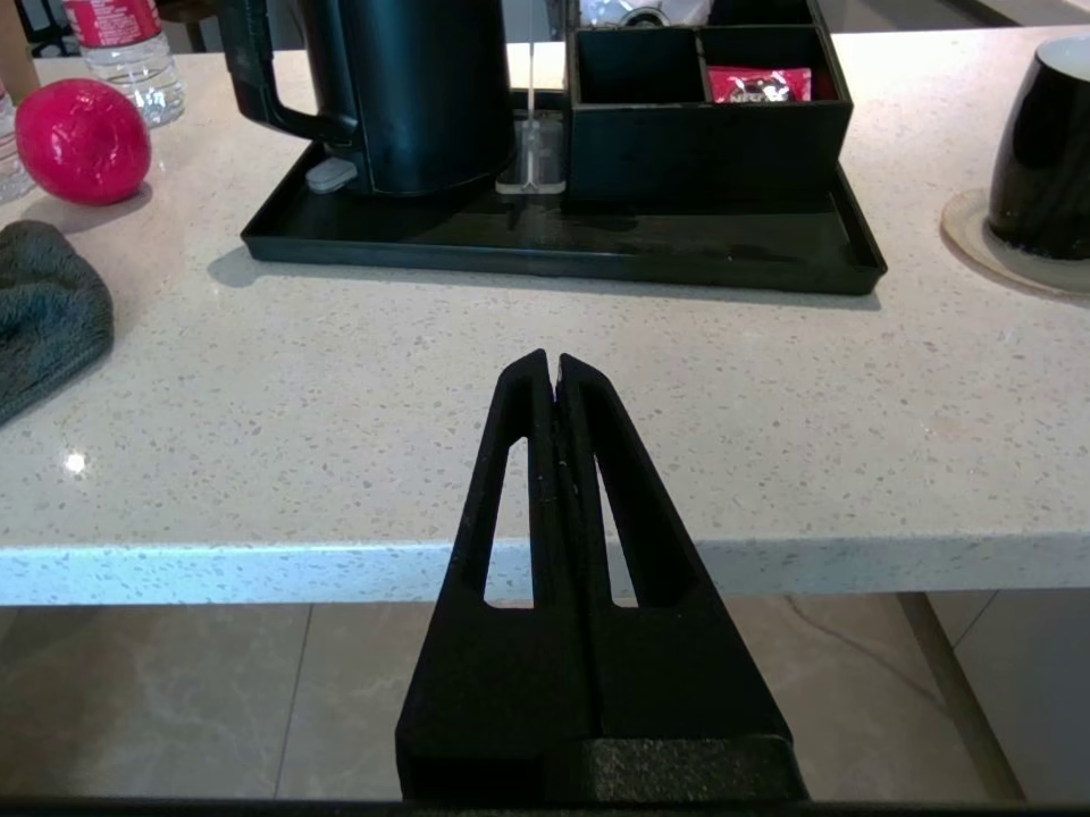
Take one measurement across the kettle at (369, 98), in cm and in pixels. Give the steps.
Physical span ≈ 16.7 cm
Edge pixels: (236, 98), (510, 98)
Apparent span = 510 - 236 = 274 px
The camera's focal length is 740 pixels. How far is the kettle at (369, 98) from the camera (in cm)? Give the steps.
Distance from the camera = focal length × physical span / apparent span = 740 × 16.7 / 274 = 45.1 cm
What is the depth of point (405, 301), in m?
0.416
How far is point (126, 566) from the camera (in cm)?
30.5
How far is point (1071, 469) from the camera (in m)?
0.309
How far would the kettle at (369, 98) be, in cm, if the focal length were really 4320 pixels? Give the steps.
Distance from the camera = focal length × physical span / apparent span = 4320 × 16.7 / 274 = 263.3 cm
